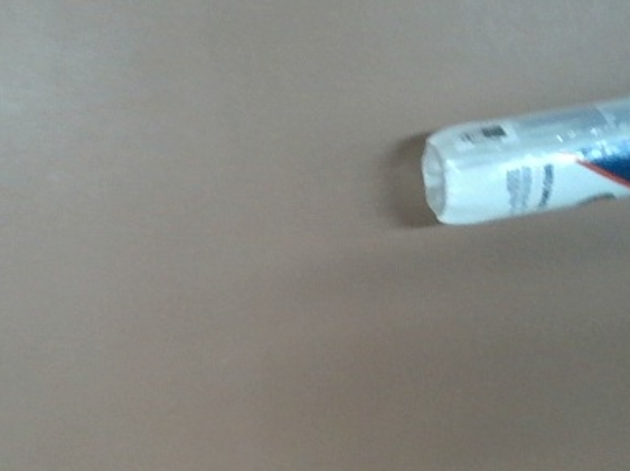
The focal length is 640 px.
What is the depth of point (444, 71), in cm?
50.7
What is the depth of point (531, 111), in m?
0.519
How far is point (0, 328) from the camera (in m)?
0.566
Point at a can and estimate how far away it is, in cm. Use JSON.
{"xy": [497, 168], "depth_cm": 45.9}
